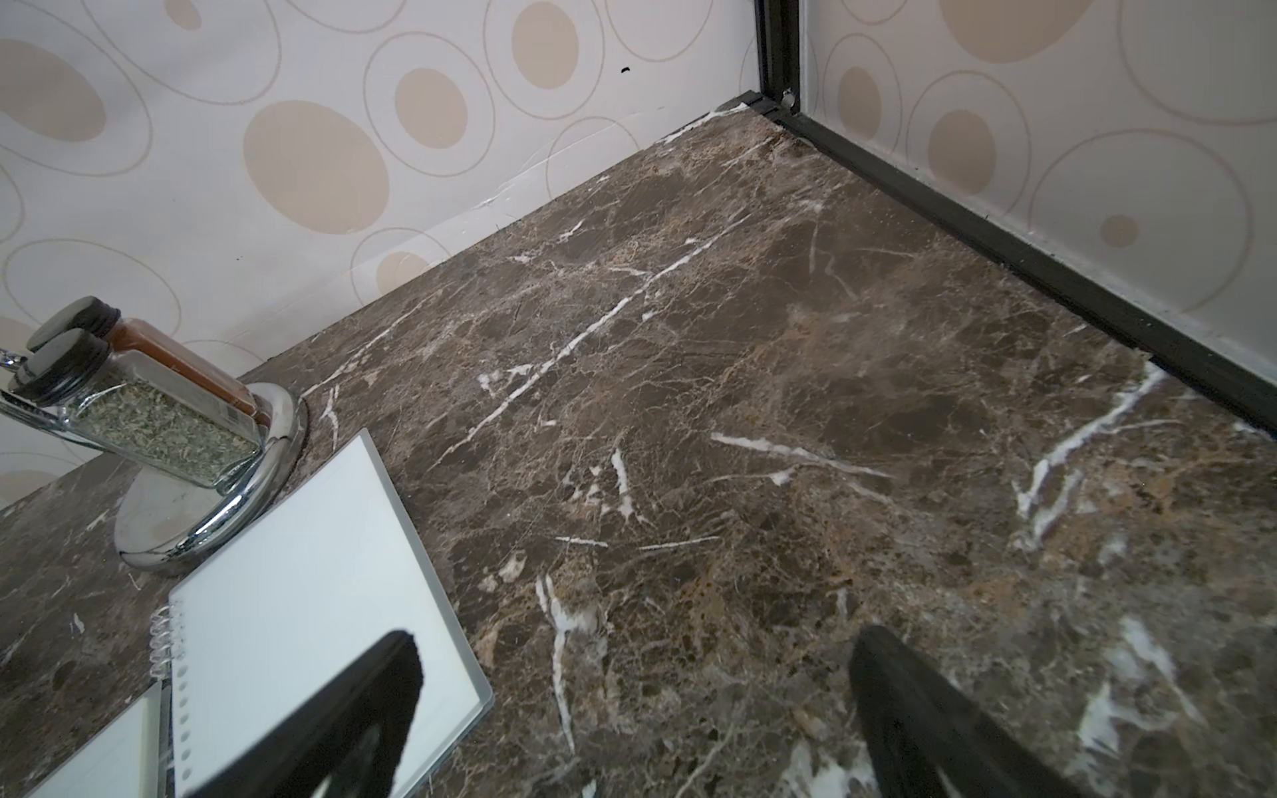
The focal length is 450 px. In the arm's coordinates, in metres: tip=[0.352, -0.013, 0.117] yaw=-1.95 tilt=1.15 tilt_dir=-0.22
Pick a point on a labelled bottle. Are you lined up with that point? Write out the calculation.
Labelled bottle: pixel (122, 400)
Spot straight below the gripper: (724, 704)
Error right in the picture: about -0.313 m
Error up in the picture: about 0.134 m
Picture right, in the arm's axes = (cos(yaw), sin(yaw)) = (cos(-1.95), sin(-1.95)) = (-0.370, -0.929)
Picture up, in the arm's axes = (-sin(yaw), cos(yaw)) = (0.929, -0.370)
Move = error right * picture right + error up * picture up = -0.313 * (-0.370, -0.929) + 0.134 * (0.929, -0.370) = (0.240, 0.241) m
Goal = tip + move = (0.352, -0.013) + (0.240, 0.241) = (0.592, 0.228) m
Distance to move = sqrt(0.240^2 + 0.241^2) = 0.340 m
Lined up (within 0.02 m)? 0.340 >= 0.02, so no
